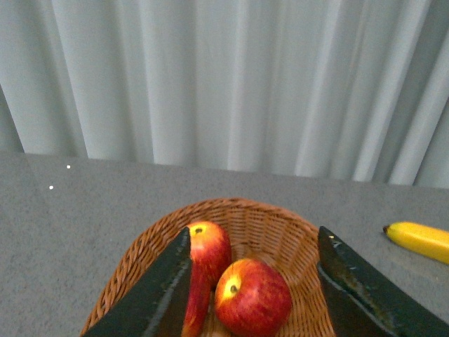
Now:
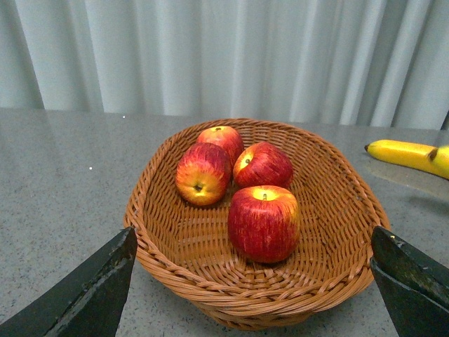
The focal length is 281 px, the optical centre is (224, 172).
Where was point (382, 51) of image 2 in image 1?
[408, 98]
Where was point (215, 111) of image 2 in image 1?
[211, 158]
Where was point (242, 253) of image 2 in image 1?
out of view
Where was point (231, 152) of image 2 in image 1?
[213, 265]
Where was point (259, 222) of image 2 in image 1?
out of view
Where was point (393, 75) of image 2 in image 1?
[420, 127]
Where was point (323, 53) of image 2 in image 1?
[336, 100]
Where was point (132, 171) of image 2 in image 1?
[100, 263]
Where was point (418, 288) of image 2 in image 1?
on the gripper
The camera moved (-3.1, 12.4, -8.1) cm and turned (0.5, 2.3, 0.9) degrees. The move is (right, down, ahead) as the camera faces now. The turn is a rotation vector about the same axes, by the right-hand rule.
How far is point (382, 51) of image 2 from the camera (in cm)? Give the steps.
Same point in image 1: (408, 98)
Lens distortion: small
Without the rotation = (408, 98) rotated by (-0.5, -2.3, -0.9) degrees = (391, 100)
Shift in y = 100 − 51 = 49 px
Pixels from centre = 100 − 172 = -72 px
Depth = (focal length × move down − pixels from centre × move ahead) / shift = (281 × 12.4 − (-72) × (-8.1)) / 49 = (3484.4 − 583.2) / 49 = 2901.2 / 49 = 59.2 cm
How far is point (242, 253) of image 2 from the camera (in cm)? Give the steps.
Same point in image 1: out of view, so can't triangulate
Depth ≈ 25.4 cm
